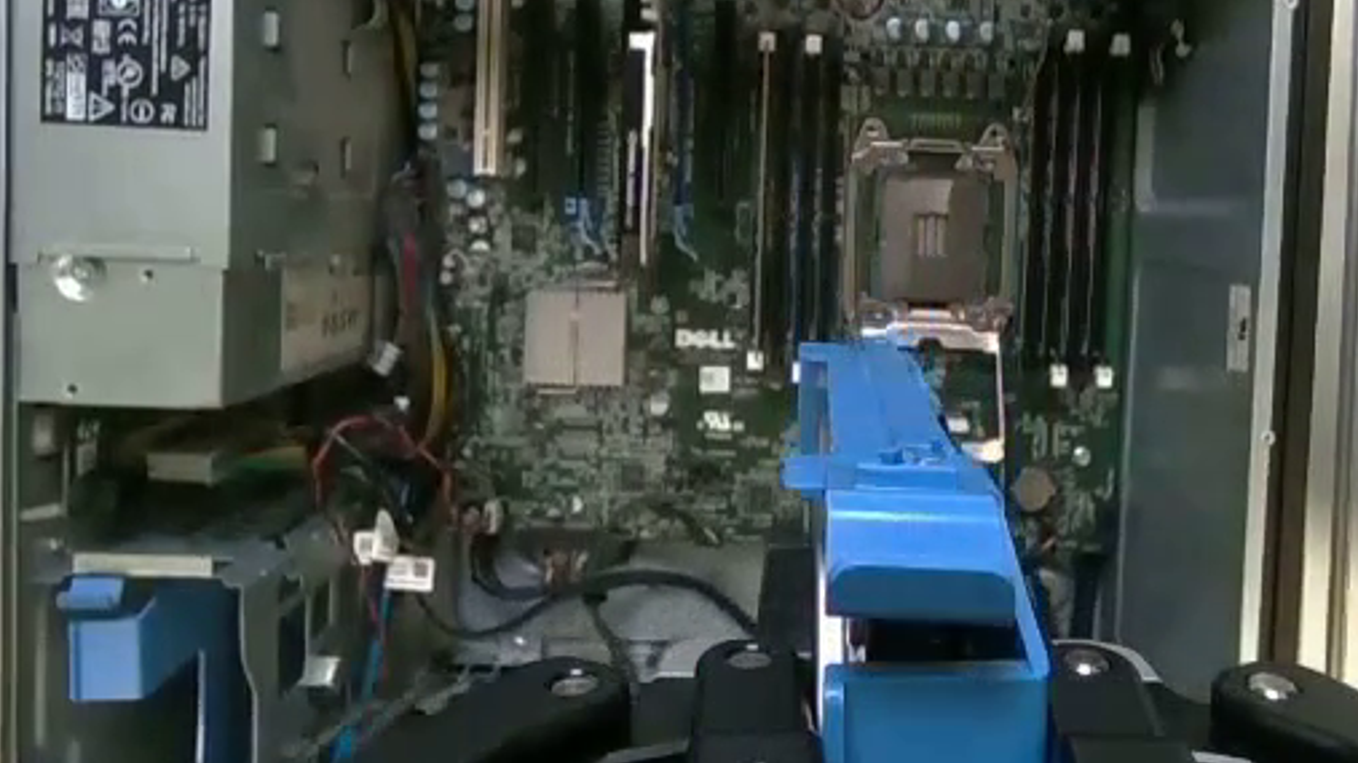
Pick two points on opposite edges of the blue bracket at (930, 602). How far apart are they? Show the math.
Physical size ≈ 2.0 cm
Opposite edges: (840, 615), (1025, 589)
Apparent size = √((1025 - 840)² + (615 - 589)²) = 187 px
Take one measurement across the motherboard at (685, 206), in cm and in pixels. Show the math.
Physical size ≈ 30.9 cm
Opposite edges: (445, 200), (1125, 217)
Apparent size = √((1125 - 445)² + (217 - 200)²) = 680 px
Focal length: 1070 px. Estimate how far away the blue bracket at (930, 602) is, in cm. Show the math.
Depth = focal length × physical size / apparent size = 1070 × 2.0 / 187 = 11.4 cm
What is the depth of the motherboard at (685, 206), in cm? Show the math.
Depth = focal length × physical size / apparent size = 1070 × 30.9 / 680 = 48.6 cm
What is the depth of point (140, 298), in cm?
33.0
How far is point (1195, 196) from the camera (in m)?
0.42
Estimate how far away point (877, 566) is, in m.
0.11
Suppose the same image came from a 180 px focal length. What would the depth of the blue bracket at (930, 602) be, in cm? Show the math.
Depth = focal length × physical size / apparent size = 180 × 2.0 / 187 = 1.9 cm
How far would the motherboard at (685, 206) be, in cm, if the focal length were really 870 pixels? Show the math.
Depth = focal length × physical size / apparent size = 870 × 30.9 / 680 = 39.5 cm
